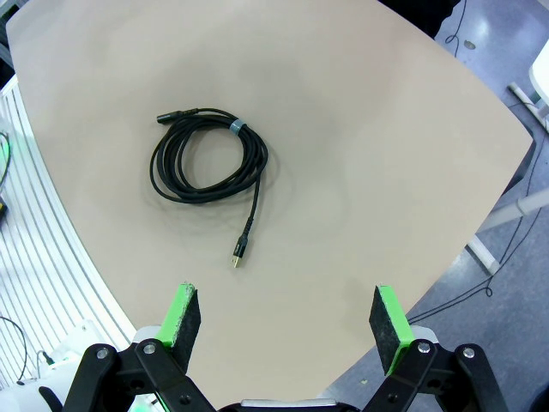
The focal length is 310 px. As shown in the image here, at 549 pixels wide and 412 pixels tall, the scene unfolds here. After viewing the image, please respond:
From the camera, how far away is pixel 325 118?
379 millimetres

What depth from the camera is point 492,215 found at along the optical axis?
891 millimetres

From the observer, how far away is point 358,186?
35.6cm

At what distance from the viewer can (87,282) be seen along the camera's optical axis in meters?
0.50

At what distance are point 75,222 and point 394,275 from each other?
16.61 inches

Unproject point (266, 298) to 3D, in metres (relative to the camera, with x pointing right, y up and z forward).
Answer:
(-0.009, -0.096, 0.336)

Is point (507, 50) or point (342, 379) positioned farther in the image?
point (507, 50)

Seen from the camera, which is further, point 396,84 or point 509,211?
point 509,211

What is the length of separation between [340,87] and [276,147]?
0.405 feet

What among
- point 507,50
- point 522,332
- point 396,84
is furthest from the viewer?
point 507,50

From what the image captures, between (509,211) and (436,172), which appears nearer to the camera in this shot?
(436,172)

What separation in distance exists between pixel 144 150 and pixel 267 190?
0.583 feet

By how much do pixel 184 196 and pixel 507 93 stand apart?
1884mm

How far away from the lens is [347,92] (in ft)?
1.27

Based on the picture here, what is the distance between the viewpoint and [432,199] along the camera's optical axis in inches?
13.65

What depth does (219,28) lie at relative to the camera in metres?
0.43

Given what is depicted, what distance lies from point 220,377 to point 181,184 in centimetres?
23.2

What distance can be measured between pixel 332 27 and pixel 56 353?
76.8 cm

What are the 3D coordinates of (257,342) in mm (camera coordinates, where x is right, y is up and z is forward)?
(-19, -146, 325)

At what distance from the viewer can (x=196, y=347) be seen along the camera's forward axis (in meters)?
0.33

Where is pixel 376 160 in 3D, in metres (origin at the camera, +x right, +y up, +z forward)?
(0.123, 0.062, 0.362)

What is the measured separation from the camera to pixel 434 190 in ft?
1.15

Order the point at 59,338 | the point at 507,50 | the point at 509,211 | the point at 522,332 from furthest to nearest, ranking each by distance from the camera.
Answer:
the point at 507,50
the point at 522,332
the point at 509,211
the point at 59,338
